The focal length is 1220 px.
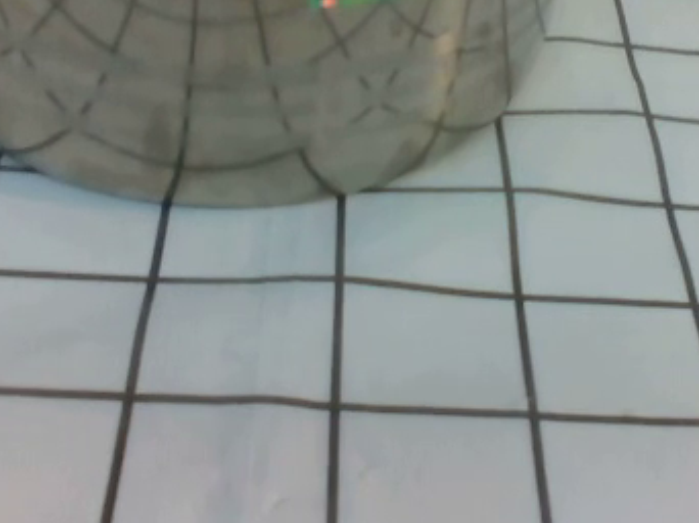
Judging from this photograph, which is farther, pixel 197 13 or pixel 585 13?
pixel 585 13

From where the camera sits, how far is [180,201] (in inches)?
13.76

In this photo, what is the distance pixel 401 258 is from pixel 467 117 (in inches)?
2.11

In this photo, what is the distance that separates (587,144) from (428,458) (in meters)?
0.135

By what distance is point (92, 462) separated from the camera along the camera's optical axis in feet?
0.942

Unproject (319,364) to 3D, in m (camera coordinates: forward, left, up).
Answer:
(0.311, 0.007, -0.026)

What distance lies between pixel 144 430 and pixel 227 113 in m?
0.086

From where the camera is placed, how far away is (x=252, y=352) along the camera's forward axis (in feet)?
1.026

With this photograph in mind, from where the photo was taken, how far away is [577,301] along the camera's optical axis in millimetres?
332

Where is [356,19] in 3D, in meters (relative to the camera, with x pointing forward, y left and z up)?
(0.311, -0.002, 0.062)

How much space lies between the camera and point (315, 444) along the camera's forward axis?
0.962 ft

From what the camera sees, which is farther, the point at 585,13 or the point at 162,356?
the point at 585,13

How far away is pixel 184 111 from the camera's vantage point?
32.4 cm

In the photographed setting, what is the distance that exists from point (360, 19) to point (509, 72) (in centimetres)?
7.8

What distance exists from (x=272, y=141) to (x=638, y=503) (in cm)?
13.4

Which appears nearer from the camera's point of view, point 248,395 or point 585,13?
point 248,395

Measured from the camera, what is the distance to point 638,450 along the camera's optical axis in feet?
0.974

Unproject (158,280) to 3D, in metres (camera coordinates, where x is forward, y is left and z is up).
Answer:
(0.329, 0.050, -0.005)

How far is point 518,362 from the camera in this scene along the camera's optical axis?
315 mm

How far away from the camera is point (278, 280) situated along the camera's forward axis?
0.331 meters
